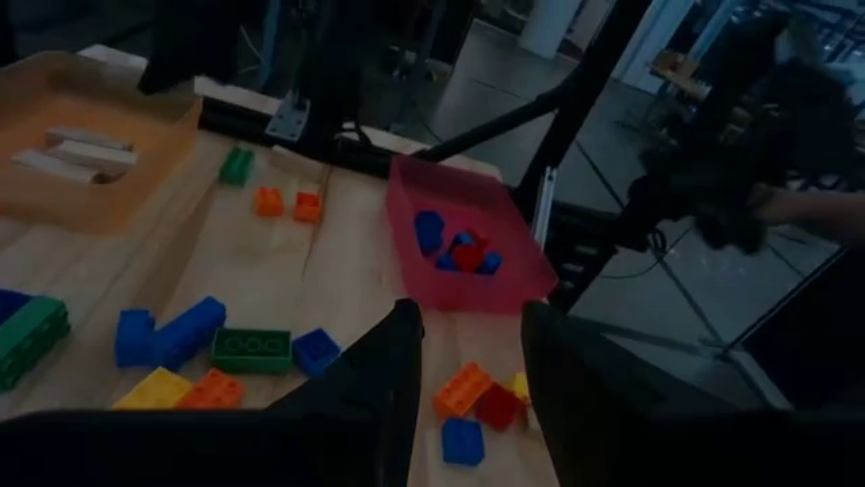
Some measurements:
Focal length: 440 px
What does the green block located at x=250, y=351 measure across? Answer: ~0.038 m
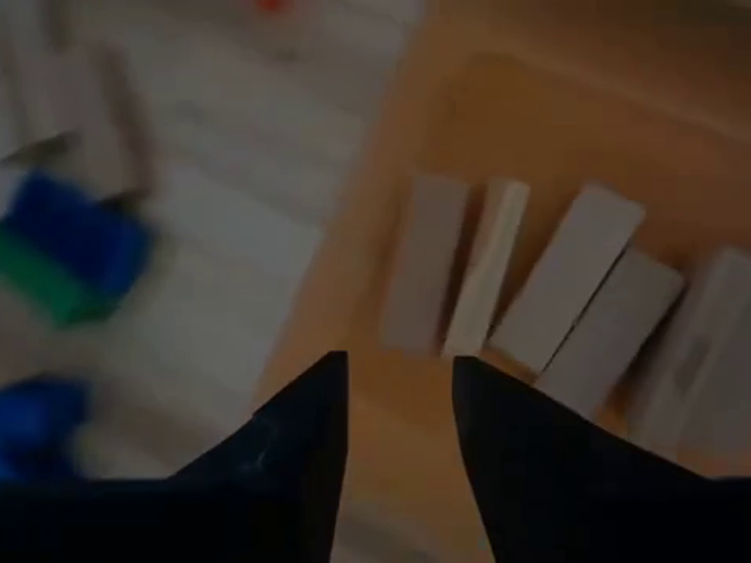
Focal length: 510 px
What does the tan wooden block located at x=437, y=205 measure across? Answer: ~0.024 m
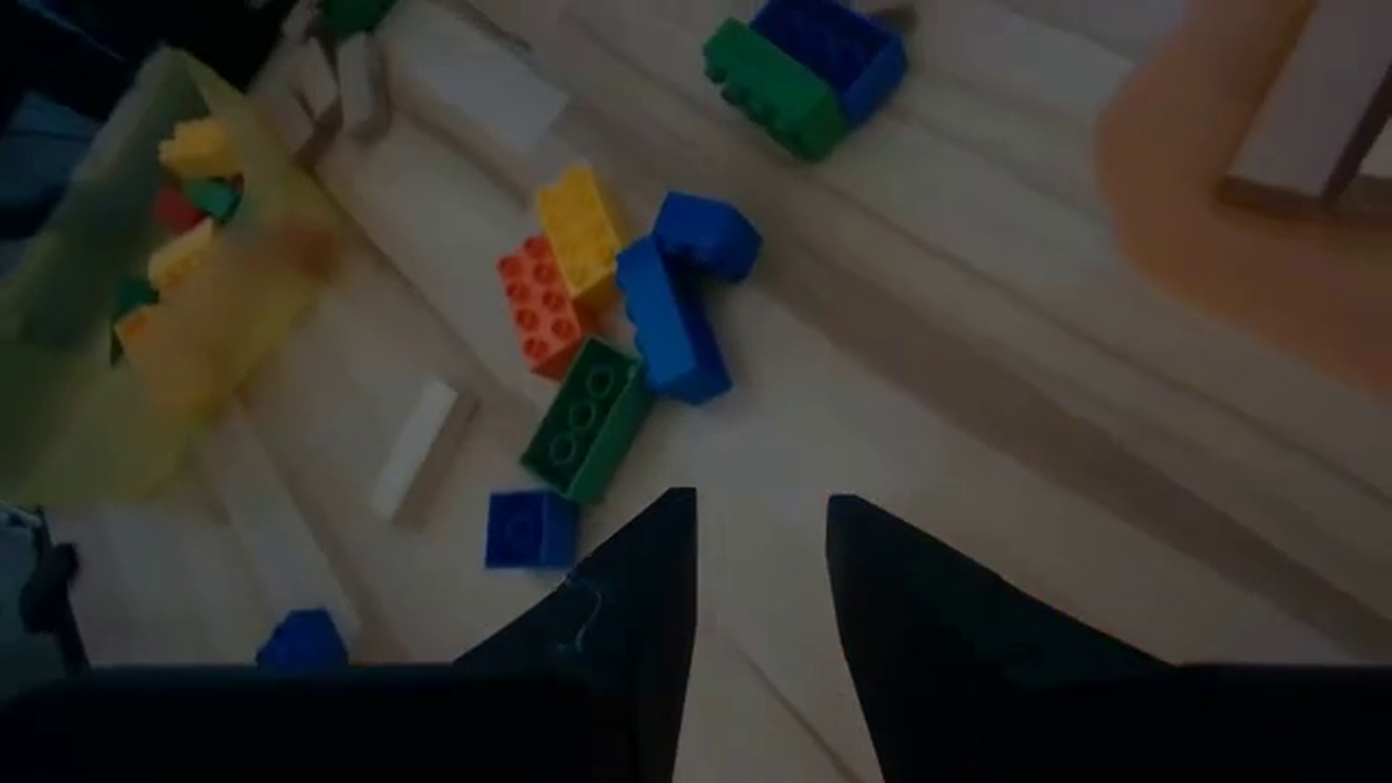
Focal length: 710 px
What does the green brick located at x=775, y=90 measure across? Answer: ~0.027 m
